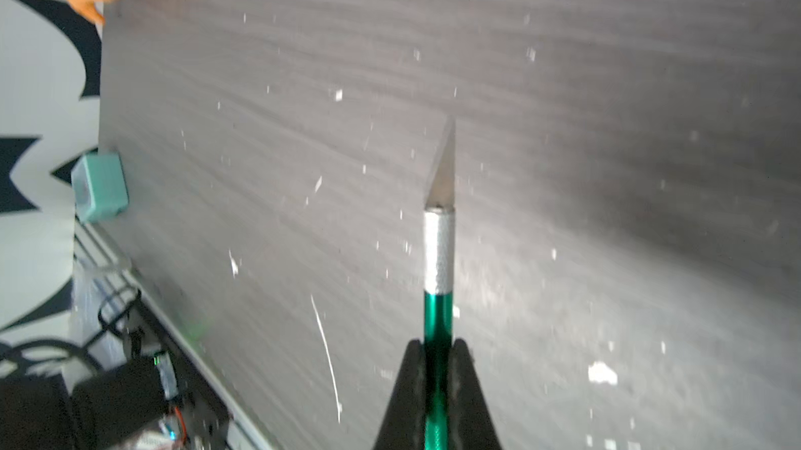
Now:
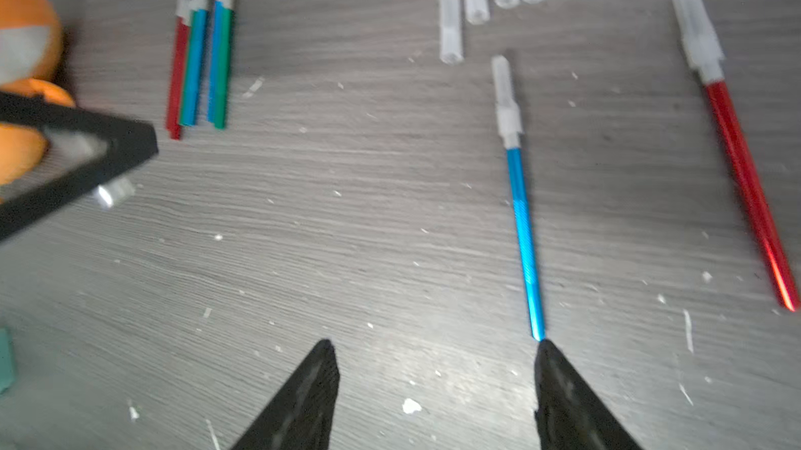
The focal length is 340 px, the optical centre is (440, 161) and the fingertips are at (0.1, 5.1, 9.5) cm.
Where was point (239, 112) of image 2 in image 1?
out of view
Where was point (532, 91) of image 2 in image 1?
out of view
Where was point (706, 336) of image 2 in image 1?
out of view
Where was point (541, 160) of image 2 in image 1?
out of view
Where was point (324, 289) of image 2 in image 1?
[483, 189]
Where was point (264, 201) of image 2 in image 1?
[408, 56]
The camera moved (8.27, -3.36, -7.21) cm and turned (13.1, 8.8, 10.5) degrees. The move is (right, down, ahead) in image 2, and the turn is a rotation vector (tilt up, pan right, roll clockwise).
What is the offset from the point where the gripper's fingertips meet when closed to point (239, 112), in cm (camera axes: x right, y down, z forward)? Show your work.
Match in image 1: out of view, so can't triangulate
Estimated depth ≈ 27.8 cm
Right of the camera ≈ -16.4 cm
Down from the camera ≈ -3.7 cm
Offset = (right, down, depth) − fingertips = (-16.4, -3.7, 27.8) − (0.1, 5.1, 9.5) = (-16.5, -8.8, 18.3) cm
Between the fingers? no
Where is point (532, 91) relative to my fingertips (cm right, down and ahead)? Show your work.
Match in image 1: out of view, so can't triangulate
Estimated depth ≈ 19.1 cm
Right of the camera ≈ 5.2 cm
Down from the camera ≈ -3.7 cm
Offset = (right, down, depth) − fingertips = (5.2, -3.7, 19.1) − (0.1, 5.1, 9.5) = (5.1, -8.8, 9.6) cm
Between the fingers? no
